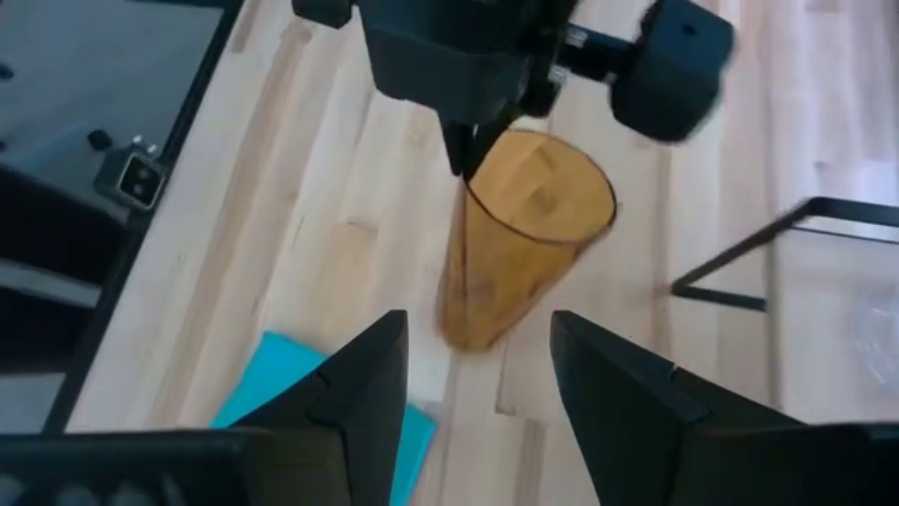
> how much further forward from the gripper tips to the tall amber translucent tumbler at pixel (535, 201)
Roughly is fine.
Approx. 0.19 metres
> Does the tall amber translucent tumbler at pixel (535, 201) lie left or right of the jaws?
Right
